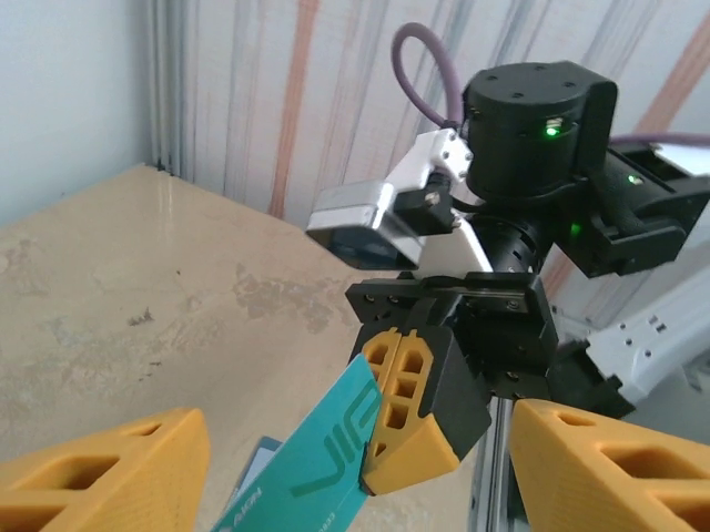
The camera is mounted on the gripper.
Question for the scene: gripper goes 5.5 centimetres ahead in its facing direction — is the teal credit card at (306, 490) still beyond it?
no
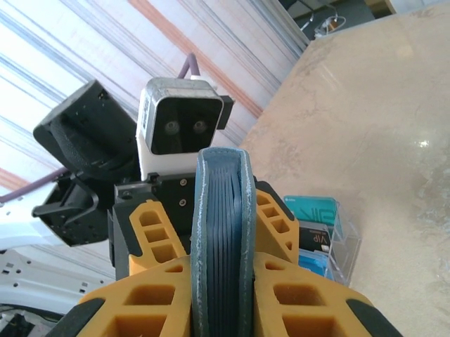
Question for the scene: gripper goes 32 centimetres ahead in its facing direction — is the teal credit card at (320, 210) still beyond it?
no
